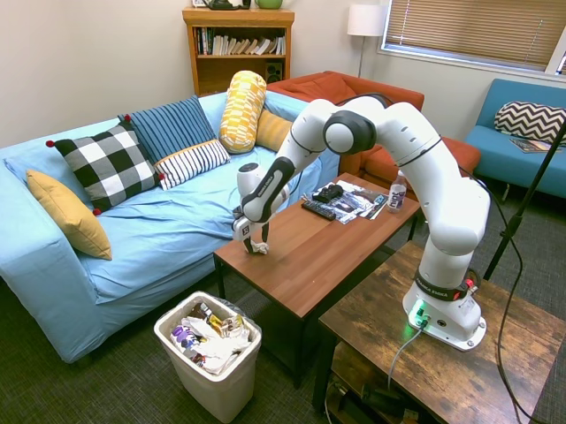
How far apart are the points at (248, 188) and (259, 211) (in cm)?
12.6
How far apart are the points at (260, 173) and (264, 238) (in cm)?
33.1
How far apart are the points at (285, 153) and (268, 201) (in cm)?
15.5
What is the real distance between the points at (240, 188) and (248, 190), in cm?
2.9
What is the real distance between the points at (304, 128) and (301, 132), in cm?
1.5
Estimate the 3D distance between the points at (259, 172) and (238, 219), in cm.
18.1
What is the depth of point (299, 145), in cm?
93.0
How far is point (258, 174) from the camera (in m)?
1.12
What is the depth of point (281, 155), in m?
0.96
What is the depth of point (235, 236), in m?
1.21
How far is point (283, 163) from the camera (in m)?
0.95
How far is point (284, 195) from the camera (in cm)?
111.3
